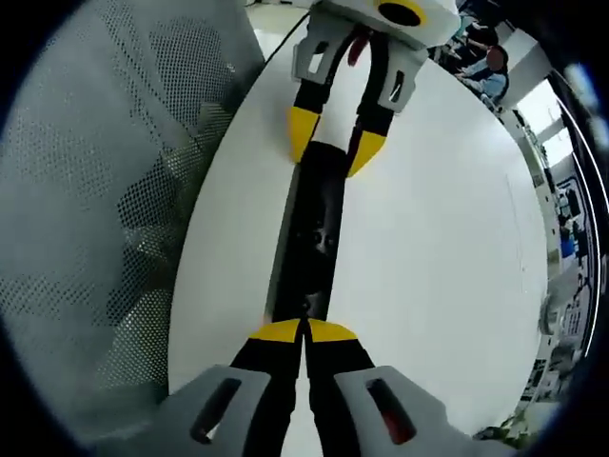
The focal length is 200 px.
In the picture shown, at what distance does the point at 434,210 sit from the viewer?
189 mm

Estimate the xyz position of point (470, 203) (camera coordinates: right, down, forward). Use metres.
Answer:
(0.241, -0.038, 0.213)

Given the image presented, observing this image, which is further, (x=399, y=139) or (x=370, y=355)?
(x=399, y=139)

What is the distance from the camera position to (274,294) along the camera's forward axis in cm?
13.4

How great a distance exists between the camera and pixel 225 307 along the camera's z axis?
0.128m

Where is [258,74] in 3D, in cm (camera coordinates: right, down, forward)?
(-6.1, -21.0, 20.9)

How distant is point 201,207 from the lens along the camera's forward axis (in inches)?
5.57

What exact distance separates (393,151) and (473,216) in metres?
0.156

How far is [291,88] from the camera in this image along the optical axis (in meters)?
0.194

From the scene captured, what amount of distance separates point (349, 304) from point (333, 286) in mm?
20

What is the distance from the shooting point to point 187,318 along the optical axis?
119 mm

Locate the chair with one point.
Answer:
(114, 219)

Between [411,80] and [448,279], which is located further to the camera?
[448,279]

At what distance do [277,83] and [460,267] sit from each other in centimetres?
30.8

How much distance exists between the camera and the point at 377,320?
14.6cm

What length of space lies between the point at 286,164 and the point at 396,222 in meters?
0.113

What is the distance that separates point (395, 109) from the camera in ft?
0.406

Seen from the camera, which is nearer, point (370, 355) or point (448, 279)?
point (370, 355)
